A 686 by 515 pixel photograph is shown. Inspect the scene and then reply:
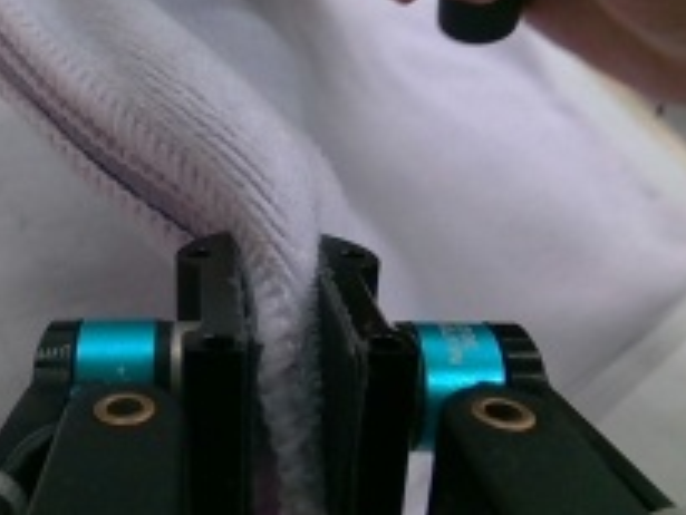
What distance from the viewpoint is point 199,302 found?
8.9 centimetres

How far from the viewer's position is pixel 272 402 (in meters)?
0.090

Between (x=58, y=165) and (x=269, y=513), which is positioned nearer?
(x=269, y=513)

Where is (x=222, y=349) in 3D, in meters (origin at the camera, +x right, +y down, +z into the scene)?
(-0.013, 0.010, 0.076)

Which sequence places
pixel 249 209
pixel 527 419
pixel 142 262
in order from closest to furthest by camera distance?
pixel 527 419, pixel 249 209, pixel 142 262

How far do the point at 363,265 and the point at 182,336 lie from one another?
0.029 m

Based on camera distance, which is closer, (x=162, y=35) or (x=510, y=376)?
(x=510, y=376)

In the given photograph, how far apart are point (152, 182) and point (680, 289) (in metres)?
0.332

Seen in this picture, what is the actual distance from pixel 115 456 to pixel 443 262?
227 mm

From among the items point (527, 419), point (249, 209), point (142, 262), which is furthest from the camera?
point (142, 262)

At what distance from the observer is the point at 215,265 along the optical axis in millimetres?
90

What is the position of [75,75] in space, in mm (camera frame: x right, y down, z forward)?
(-39, -27, 101)

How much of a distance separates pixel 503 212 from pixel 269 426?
250 millimetres

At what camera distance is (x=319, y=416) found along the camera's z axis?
0.091 metres

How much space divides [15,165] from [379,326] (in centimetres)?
14.9

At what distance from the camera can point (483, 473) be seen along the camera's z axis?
0.220 ft

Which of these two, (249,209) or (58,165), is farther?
(58,165)

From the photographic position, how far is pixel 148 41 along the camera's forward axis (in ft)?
0.352

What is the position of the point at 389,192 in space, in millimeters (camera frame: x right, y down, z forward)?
(16, -25, 286)

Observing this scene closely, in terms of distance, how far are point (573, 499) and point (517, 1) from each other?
17.1cm

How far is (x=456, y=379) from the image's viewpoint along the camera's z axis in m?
0.084

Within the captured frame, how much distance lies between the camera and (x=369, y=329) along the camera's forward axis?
0.273ft

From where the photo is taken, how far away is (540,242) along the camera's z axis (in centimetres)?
32.5
